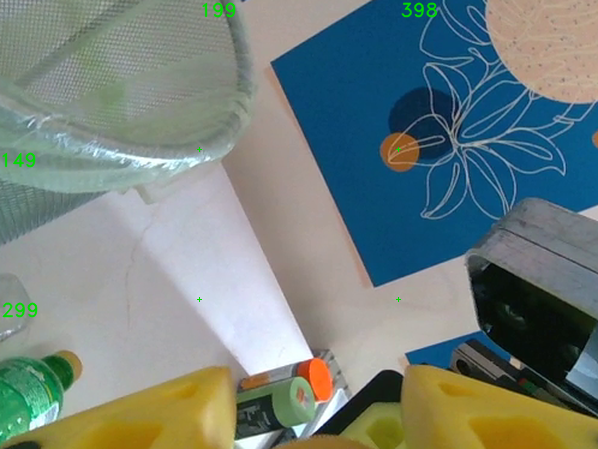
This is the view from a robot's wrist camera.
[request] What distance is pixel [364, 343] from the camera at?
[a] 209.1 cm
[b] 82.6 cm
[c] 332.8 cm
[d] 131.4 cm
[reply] b
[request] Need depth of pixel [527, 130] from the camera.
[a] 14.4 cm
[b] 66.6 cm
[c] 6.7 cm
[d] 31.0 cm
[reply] b
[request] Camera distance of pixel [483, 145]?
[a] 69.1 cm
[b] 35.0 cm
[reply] a
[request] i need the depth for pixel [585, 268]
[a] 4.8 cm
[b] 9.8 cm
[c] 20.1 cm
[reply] b
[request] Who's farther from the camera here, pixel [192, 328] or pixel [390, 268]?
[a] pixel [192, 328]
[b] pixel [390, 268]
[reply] b
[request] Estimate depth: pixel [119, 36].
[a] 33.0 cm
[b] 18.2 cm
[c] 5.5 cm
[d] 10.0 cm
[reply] a
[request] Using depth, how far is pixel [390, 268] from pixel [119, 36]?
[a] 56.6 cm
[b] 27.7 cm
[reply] a
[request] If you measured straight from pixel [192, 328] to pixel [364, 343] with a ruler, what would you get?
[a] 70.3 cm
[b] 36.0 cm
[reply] b
